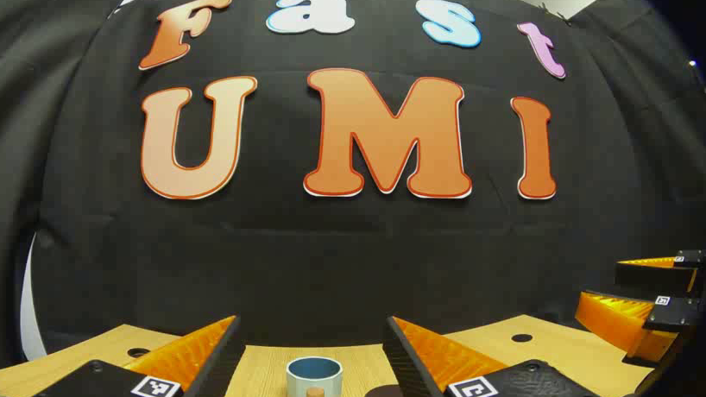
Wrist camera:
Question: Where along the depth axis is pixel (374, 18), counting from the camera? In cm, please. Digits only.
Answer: 61.1

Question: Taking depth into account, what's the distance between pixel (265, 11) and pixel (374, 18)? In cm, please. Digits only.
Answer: 30.1

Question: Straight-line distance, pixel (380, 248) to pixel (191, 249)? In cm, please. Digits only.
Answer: 41.5

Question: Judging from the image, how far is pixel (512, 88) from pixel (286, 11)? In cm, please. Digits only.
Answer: 66.5

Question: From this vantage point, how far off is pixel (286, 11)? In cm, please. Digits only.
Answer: 57.6

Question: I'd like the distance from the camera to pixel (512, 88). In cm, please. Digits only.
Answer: 62.7

